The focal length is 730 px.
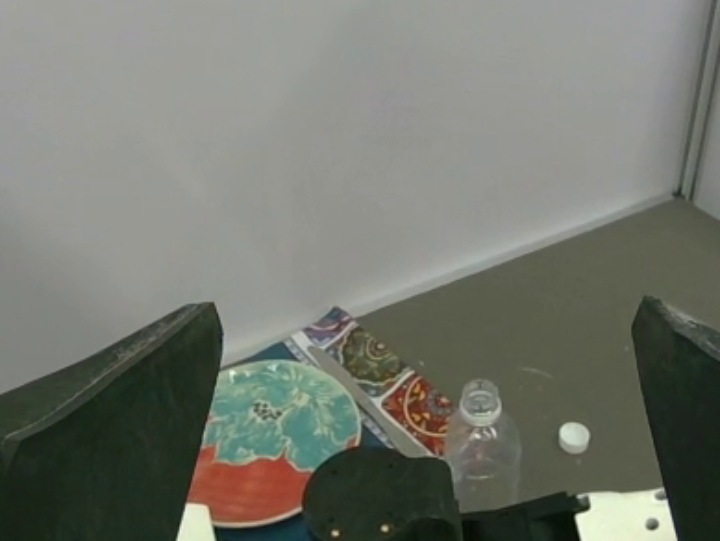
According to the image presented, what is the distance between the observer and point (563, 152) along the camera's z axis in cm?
101.8

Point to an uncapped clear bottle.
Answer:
(482,443)

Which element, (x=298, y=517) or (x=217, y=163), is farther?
(x=217, y=163)

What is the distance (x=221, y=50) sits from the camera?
745 mm

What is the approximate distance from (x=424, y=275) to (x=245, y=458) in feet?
1.217

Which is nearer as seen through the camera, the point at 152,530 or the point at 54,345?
the point at 152,530

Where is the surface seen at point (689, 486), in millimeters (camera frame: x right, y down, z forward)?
(55, 36, 118)

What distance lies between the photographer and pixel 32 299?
0.801 metres

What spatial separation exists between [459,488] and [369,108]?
1.504 feet

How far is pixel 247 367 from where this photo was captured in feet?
2.824

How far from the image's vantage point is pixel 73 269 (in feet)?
2.638

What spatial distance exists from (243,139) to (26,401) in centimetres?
73.0

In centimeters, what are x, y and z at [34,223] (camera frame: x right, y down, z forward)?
(-33.0, -4.9, 75.9)

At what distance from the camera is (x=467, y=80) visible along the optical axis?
0.888 meters

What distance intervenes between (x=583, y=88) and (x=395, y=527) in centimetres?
80.0

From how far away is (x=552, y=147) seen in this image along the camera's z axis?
1.005 metres

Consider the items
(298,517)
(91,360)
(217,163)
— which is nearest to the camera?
(91,360)

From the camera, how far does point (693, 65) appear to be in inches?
40.88
